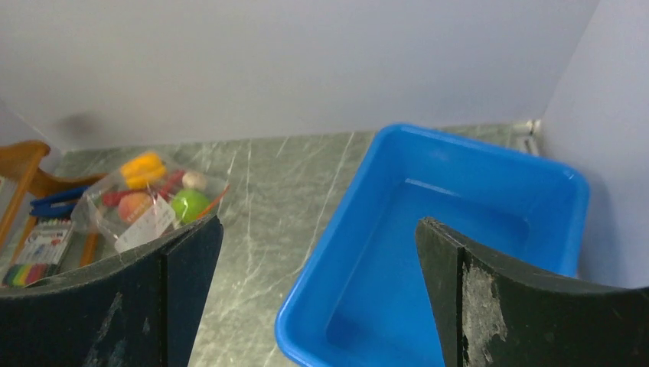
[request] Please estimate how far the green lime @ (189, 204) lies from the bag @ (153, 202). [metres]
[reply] 0.075 m.
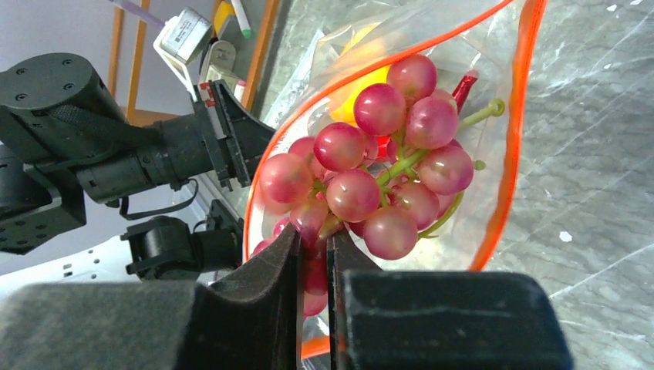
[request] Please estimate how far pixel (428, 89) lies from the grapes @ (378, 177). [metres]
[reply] 0.041 m.
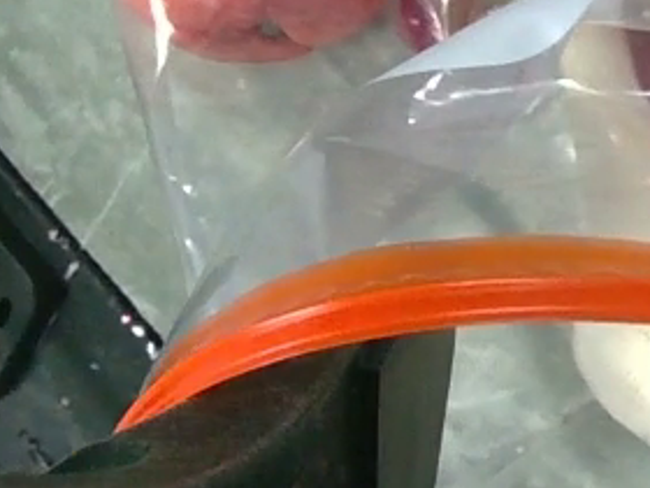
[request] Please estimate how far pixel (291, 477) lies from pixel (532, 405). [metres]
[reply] 0.179 m.
